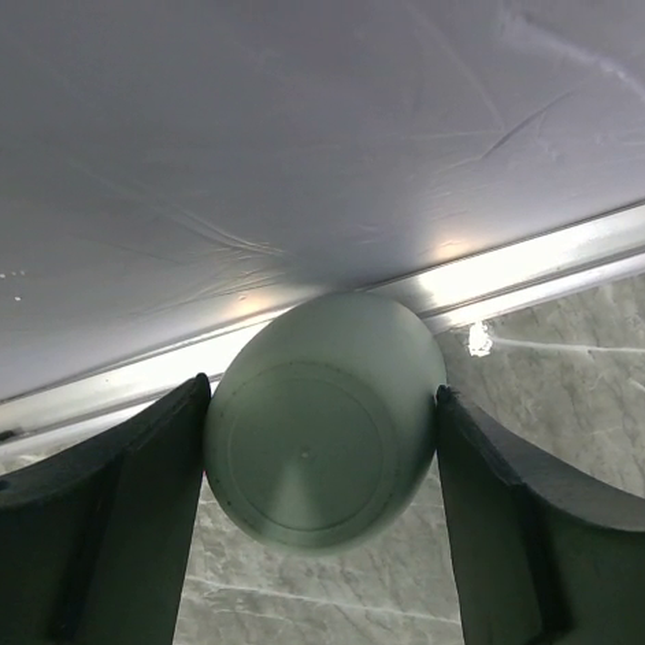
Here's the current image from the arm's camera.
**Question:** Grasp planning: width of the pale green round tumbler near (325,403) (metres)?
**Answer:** Roughly 0.056m.

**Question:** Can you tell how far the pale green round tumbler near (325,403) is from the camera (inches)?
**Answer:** Roughly 4.9in.

